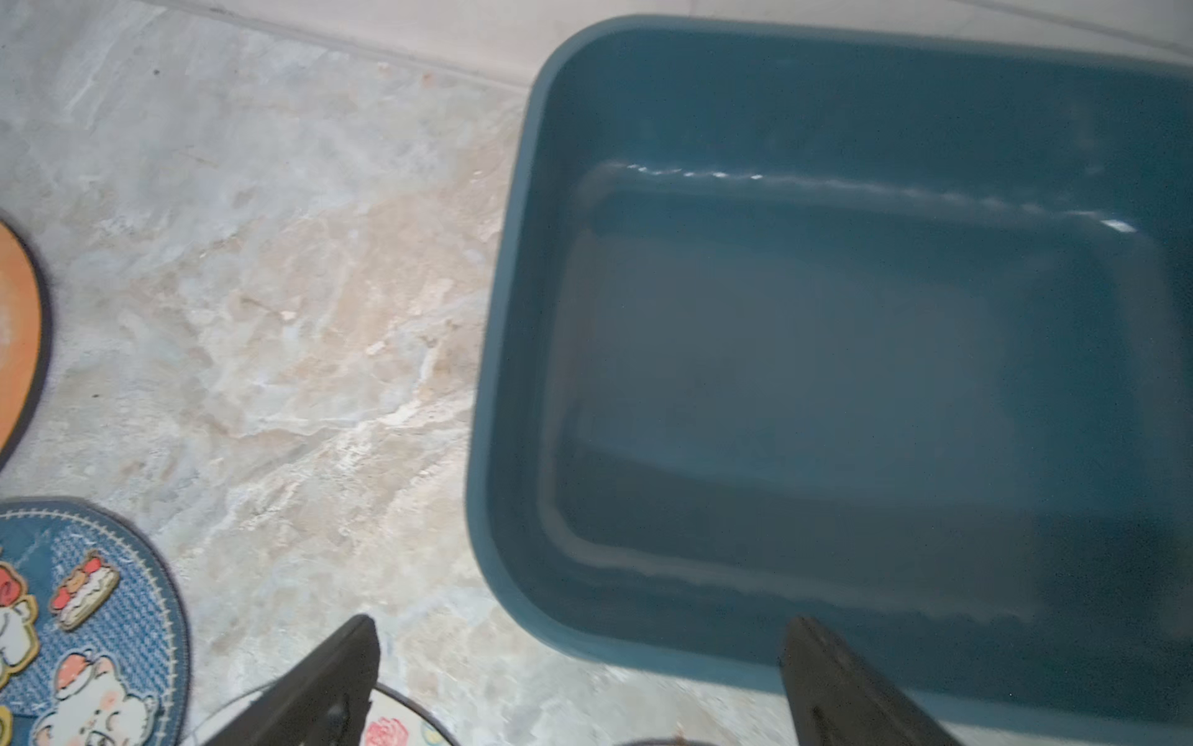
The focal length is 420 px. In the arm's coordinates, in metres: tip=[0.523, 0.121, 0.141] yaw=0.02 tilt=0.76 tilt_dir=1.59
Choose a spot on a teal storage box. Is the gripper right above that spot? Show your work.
Teal storage box: pixel (839, 355)
Going straight down, the gripper lands at: (584, 572)
Offset right in the picture: about 0.137 m
Offset up in the picture: about 0.103 m
Picture right, in the arm's axes = (cos(yaw), sin(yaw)) = (cos(0.02), sin(0.02)) = (1.000, 0.020)
Picture up, in the arm's axes = (-sin(yaw), cos(yaw)) = (-0.020, 1.000)
Move = offset right * picture right + offset up * picture up = 0.137 * (1.000, 0.020) + 0.103 * (-0.020, 1.000) = (0.135, 0.106) m
Goal = tip + move = (0.523, 0.121) + (0.135, 0.106) = (0.658, 0.227) m
Distance to move = sqrt(0.135^2 + 0.106^2) = 0.172 m
Lined up (within 0.02 m)? 0.172 >= 0.02, so no
